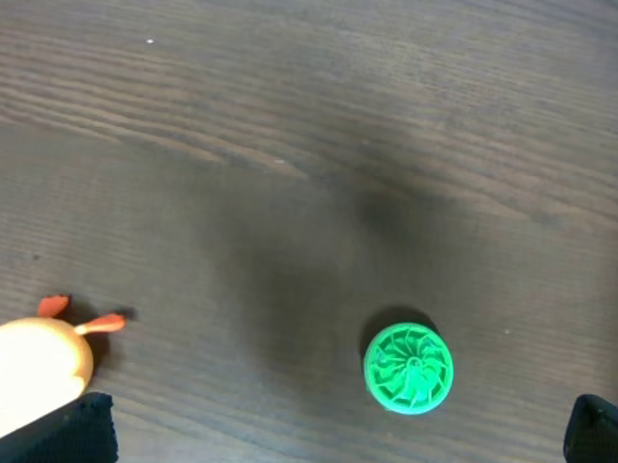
Is the green ball at a distance of more than 0.07 m from the gripper's fingertips, in a straight line? (yes/no)
yes

Is the straight-line separation between the yellow duck toy and the gripper's fingertips more than 0.09 m? (yes/no)
yes

